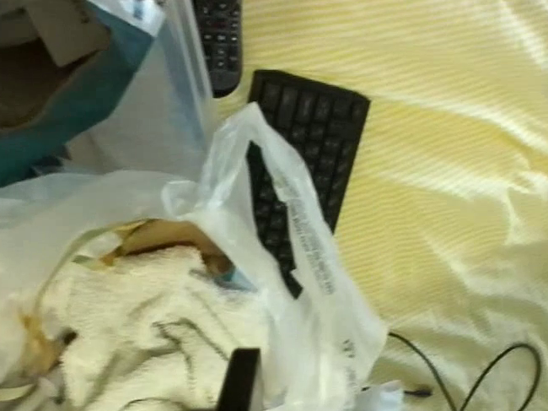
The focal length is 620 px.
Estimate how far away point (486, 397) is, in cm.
94.3
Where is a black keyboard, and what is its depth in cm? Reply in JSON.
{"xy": [317, 112], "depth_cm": 61.0}
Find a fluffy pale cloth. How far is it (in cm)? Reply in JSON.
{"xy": [160, 323], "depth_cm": 36.4}
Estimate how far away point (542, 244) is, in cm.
86.6
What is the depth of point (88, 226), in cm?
32.5
